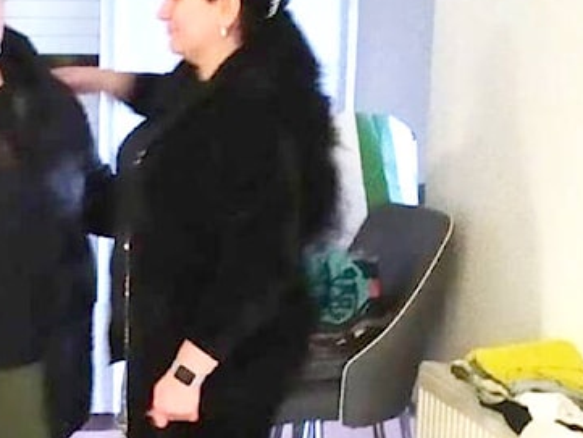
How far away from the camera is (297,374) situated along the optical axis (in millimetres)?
2495

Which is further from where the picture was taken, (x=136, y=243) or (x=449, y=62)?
(x=449, y=62)

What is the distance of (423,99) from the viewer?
514 centimetres

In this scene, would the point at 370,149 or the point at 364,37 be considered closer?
the point at 370,149

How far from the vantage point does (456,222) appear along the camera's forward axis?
2.90 meters

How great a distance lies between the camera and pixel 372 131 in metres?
4.11

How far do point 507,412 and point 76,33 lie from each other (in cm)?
263

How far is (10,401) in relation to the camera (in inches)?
103

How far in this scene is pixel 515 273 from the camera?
2660mm

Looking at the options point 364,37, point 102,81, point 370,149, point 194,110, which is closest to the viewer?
point 194,110

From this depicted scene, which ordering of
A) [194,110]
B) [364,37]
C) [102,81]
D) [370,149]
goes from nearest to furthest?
[194,110]
[102,81]
[370,149]
[364,37]

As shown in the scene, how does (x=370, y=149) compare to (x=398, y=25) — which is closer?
(x=370, y=149)

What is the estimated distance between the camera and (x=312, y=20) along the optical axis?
4.80 metres

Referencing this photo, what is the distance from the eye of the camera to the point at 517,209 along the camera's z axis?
8.71ft

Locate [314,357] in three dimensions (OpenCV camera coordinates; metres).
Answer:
(0.04, 0.27, 2.79)

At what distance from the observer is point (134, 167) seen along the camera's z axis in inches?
96.2

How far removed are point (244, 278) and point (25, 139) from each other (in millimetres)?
529

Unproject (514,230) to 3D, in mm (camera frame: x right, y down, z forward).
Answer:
(402, 22, 2668)

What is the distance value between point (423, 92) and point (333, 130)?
9.00ft

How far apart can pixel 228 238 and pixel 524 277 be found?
1.99 ft

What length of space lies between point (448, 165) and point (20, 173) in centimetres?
89

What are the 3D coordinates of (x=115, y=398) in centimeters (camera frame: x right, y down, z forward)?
(-58, 60, 468)

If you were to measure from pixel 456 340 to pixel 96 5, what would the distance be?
7.00ft
